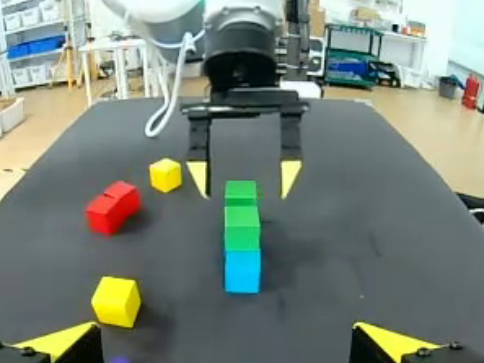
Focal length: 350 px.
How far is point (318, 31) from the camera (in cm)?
346.4
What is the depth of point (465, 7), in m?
3.49
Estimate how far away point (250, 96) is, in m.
0.34
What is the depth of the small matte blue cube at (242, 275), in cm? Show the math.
Actual size ≈ 3.7 cm
Edges: (242, 251), (242, 292)
Size in pixels = 292 - 251 = 41 px
Depth = focal length * actual size / size in pixels = 350 * 3.7 / 41 = 31.6 cm
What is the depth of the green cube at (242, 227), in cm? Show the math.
Actual size ≈ 3.7 cm
Edges: (242, 207), (242, 249)
Size in pixels = 249 - 207 = 42 px
Depth = focal length * actual size / size in pixels = 350 * 3.7 / 42 = 30.8 cm
